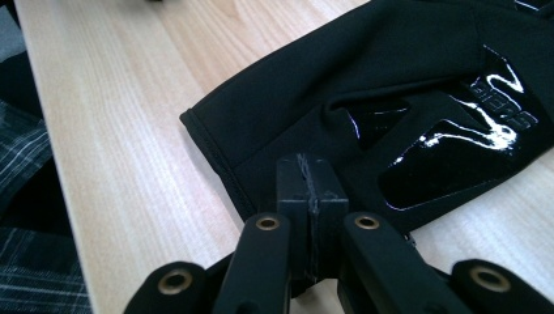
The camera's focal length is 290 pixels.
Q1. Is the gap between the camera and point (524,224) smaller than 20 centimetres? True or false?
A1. true

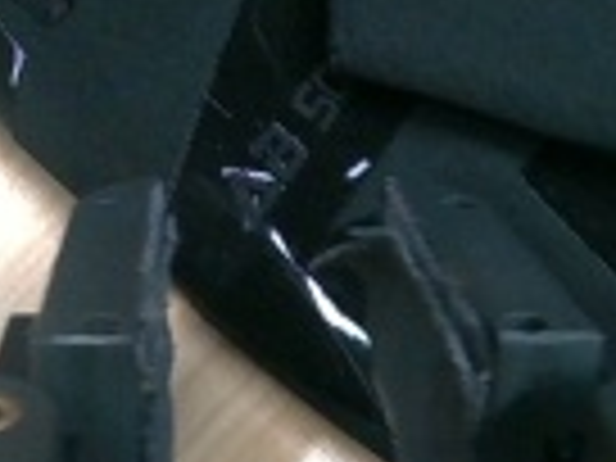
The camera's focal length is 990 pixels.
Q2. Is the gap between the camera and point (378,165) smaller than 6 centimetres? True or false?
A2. false

